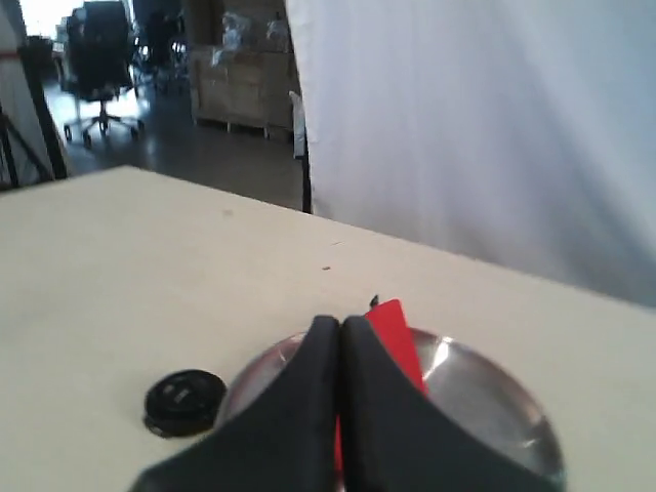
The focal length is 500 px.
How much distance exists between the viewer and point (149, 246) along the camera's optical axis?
2.332ft

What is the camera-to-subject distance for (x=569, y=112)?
95.9 cm

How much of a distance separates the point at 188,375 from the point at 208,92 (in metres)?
4.087

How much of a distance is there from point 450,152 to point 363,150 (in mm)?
215

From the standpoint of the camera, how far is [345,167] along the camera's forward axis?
126.4 centimetres

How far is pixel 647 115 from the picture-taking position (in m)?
0.892

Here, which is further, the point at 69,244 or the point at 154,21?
the point at 154,21

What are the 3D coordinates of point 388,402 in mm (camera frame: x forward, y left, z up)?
(79, -10, -27)

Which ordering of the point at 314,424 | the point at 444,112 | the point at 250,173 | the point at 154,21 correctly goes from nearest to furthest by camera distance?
the point at 314,424 → the point at 444,112 → the point at 250,173 → the point at 154,21

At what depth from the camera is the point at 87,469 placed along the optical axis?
1.166ft

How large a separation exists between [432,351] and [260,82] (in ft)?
12.024

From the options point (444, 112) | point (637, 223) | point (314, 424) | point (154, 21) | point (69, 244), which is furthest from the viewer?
point (154, 21)

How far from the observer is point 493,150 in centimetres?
105.8

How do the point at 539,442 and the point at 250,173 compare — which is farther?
the point at 250,173

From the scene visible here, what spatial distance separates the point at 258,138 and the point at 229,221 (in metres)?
3.396

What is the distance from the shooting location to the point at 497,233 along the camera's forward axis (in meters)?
1.108

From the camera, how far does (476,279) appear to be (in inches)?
26.18

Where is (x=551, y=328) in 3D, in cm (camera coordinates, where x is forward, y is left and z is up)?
(56.7, -25.0, -11.4)

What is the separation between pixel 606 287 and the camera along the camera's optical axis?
101.3 centimetres

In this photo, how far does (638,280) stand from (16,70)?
8.705 ft

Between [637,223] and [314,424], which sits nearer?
[314,424]

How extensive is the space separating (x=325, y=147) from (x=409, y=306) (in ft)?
2.461

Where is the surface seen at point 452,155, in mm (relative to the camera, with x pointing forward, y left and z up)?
(1109, -275, 155)
